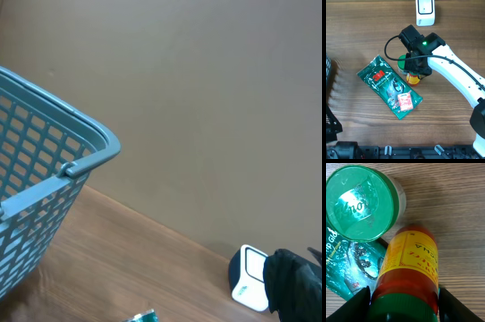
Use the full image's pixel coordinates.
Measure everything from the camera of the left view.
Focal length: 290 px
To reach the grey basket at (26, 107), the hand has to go left.
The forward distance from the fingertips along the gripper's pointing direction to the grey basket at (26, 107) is 0.399 m.
